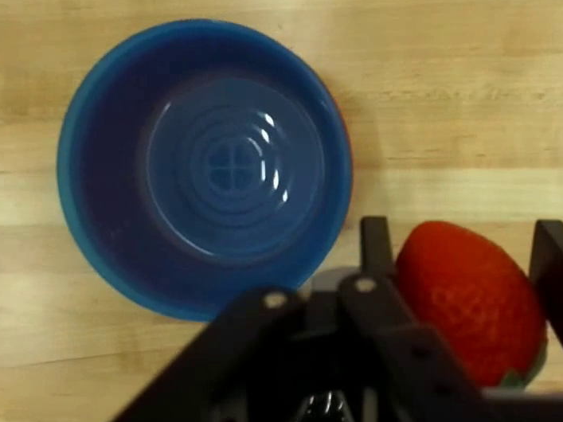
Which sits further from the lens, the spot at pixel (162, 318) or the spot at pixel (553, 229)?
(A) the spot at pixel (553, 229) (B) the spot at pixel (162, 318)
B
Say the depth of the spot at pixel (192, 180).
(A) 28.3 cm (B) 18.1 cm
A
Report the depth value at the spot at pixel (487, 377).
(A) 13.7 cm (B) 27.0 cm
A
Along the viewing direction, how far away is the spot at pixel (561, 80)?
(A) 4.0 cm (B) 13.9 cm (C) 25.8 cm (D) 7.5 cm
C
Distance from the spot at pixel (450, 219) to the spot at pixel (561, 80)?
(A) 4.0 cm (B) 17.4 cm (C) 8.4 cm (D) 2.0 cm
C
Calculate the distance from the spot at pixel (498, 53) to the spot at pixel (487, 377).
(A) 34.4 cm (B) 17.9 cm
B
